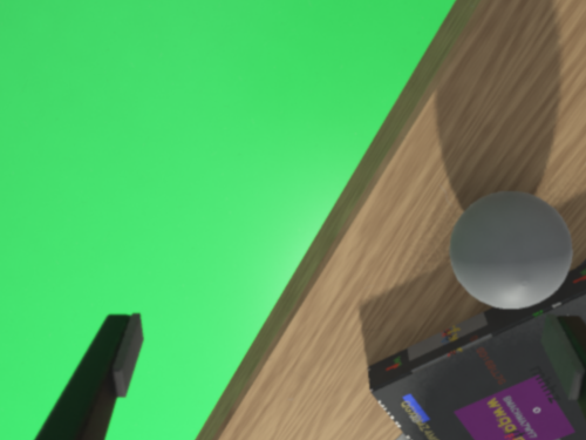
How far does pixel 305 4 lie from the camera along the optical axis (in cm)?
86.0

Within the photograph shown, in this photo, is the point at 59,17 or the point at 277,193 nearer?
the point at 59,17

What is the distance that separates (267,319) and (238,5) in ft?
2.084

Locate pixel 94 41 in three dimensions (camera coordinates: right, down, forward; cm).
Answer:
(-25.2, -22.6, 89.0)

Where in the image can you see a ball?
(510,249)

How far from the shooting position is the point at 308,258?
28.6 centimetres

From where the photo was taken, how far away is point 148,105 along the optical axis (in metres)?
0.931

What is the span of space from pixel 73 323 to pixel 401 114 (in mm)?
975

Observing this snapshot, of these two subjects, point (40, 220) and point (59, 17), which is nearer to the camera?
point (59, 17)

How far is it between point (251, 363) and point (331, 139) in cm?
66.8

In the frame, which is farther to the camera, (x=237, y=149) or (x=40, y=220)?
(x=40, y=220)

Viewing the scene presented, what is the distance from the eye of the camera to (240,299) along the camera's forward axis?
3.561ft

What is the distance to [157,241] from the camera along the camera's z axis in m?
1.036

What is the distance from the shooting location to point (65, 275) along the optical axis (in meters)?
1.071

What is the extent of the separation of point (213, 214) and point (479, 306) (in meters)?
0.762

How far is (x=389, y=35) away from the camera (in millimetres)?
876

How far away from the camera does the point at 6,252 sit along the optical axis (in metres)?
1.054

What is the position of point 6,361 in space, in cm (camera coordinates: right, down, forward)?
(-47.7, 23.6, 116.2)
